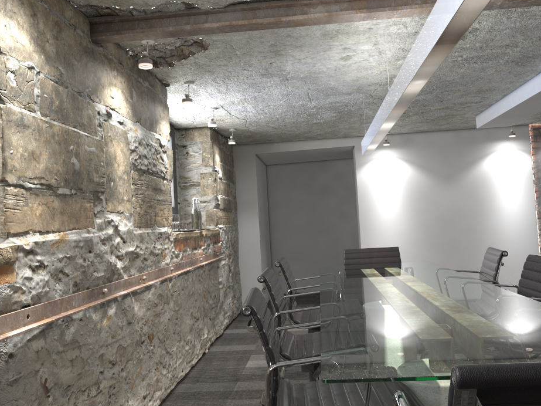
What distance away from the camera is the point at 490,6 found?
2.44m

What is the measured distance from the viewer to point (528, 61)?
3713 millimetres

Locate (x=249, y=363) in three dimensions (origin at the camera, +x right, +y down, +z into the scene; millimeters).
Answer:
(-167, 1270, 4134)

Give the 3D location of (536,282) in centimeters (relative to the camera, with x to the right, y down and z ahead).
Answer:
(143, 43, 279)

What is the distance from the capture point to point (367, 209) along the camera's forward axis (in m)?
6.63

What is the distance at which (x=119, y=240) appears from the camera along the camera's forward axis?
2.76 meters

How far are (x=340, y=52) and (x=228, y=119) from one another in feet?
6.87

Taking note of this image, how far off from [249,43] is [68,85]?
114cm

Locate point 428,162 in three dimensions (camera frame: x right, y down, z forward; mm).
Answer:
(2012, -511, 6583)

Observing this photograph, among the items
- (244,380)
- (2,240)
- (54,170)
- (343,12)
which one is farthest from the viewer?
(244,380)

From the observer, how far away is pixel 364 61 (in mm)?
3501

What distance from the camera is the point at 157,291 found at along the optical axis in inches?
131

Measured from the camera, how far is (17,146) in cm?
186

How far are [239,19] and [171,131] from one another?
9.25 feet

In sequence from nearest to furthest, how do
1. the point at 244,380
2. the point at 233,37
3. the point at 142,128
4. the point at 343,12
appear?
the point at 343,12, the point at 233,37, the point at 142,128, the point at 244,380

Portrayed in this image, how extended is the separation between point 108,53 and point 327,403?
206cm

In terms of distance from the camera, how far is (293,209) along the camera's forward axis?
26.5 ft

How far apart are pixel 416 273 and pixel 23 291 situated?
8.14 ft

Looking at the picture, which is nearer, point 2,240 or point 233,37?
point 2,240

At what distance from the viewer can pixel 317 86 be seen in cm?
408

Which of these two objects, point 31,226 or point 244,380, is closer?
point 31,226

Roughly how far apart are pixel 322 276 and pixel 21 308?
2165mm

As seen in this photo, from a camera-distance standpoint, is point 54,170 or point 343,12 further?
point 343,12
